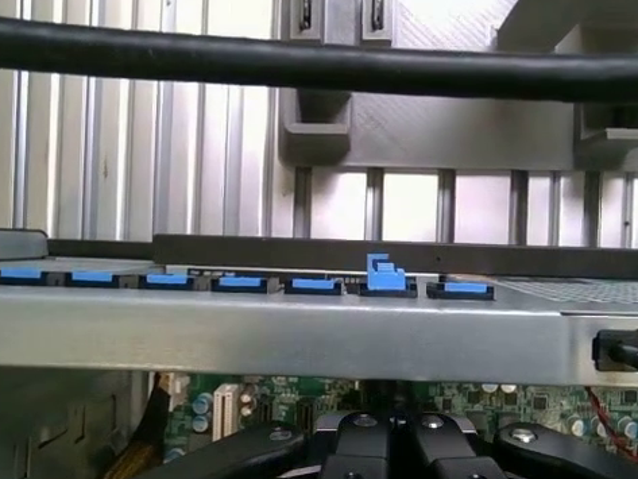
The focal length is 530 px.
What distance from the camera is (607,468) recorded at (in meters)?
0.092

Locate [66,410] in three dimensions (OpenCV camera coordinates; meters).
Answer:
(-0.095, 0.065, 0.204)

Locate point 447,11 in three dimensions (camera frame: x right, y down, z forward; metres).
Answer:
(0.069, -0.123, 0.284)

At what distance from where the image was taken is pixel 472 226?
287 millimetres

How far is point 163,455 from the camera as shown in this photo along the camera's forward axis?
277 millimetres

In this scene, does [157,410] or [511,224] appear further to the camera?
[511,224]

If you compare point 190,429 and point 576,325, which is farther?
point 190,429

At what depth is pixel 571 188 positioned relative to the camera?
0.934ft

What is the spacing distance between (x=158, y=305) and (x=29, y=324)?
0.031 m

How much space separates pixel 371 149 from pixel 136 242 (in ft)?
0.456

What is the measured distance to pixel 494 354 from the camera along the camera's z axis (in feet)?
0.386

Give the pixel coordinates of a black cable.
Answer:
[320,57]

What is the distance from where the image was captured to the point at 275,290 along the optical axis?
0.146 metres

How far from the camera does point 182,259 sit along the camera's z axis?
28.3 centimetres

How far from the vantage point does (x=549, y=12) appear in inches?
9.35

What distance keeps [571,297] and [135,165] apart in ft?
0.779
